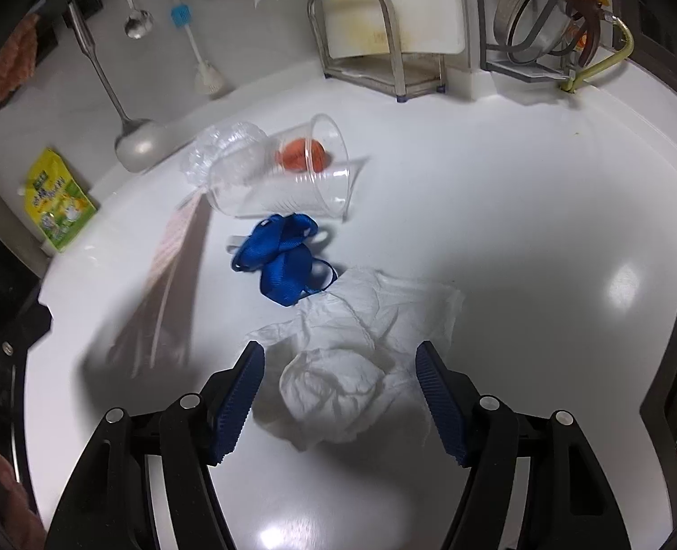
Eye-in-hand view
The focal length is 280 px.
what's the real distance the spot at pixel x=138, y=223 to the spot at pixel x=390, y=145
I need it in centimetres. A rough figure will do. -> Approximately 29 cm
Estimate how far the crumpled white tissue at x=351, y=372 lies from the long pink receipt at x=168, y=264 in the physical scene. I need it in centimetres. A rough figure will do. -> Approximately 18 cm
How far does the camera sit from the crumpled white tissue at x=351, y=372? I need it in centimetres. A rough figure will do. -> Approximately 12 cm
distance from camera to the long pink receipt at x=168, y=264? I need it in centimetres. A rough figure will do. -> Approximately 20 cm
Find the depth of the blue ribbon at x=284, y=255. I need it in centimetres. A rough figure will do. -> Approximately 15 cm
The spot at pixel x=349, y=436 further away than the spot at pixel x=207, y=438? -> Yes
